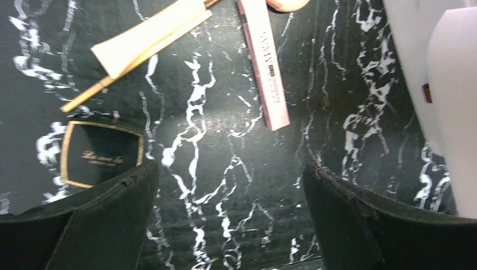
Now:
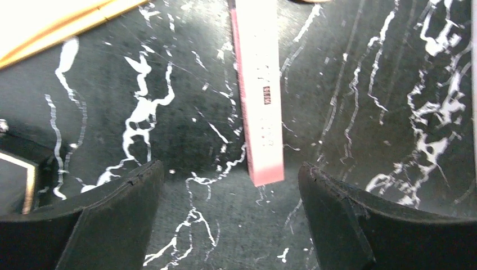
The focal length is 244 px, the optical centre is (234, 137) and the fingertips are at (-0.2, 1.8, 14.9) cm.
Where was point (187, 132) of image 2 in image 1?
[225, 103]
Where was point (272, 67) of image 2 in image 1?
[272, 53]
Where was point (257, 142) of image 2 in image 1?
[270, 101]
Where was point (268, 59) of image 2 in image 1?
[269, 49]
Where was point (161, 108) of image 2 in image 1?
[208, 89]
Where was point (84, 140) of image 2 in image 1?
[163, 117]
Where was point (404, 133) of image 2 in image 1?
[360, 84]
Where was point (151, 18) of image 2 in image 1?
[197, 35]
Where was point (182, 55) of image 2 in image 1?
[217, 55]
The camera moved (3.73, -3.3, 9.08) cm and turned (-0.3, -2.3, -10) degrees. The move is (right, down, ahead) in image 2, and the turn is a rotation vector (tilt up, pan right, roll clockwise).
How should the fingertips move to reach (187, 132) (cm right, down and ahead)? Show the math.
Match in image 1: (225, 103)
Lens distortion: small
Corrected for the turn = (225, 103) rotated by (0.3, 2.3, 10) degrees = (241, 102)
Parallax in x = 241 − 187 = 54 px
Pixels from centre = 241 − 234 = 7 px
Depth = (focal length × move right − pixels from centre × move ahead) ÷ parallax = (244 × 3.73 − 7 × 9.08) ÷ 54 = (910.12 − 63.56) ÷ 54 = 846.56 ÷ 54 = 15.7 cm
Right of the camera = (x − centre x) × depth ÷ focal length = (187 − 234) × 15.7 ÷ 244 = -3.0 cm
Down from the camera = (y − centre y) × depth ÷ focal length = (132 − 137) × 15.7 ÷ 244 = -0.3 cm
Offset = (right, down, depth) − fingertips = (-3.0, -0.3, 15.7) − (-0.2, 1.8, 14.9) = (-2.8, -2.1, 0.8) cm
Between the fingers? no
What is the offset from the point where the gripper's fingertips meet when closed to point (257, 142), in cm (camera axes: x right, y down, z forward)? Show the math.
Match in image 1: (270, 101)
Lens distortion: small
Corrected for the turn = (270, 101) rotated by (0.3, 2.3, 10) degrees = (286, 107)
Parallax in y = 107 − 142 = -35 px
Pixels from centre = 107 − 137 = -30 px
Depth = (focal length × move down − pixels from centre × move ahead) ÷ parallax = (244 × (-3.3) − (-30) × 9.08) ÷ (-35) = (-805.2 − (-272.4)) ÷ (-35) = -532.8 ÷ (-35) = 15.2 cm
Right of the camera = (x − centre x) × depth ÷ focal length = (257 − 234) × 15.2 ÷ 244 = 1.4 cm
Down from the camera = (y − centre y) × depth ÷ focal length = (142 − 137) × 15.2 ÷ 244 = 0.3 cm
Offset = (right, down, depth) − fingertips = (1.4, 0.3, 15.2) − (-0.2, 1.8, 14.9) = (1.6, -1.5, 0.3) cm
Between the fingers? maybe
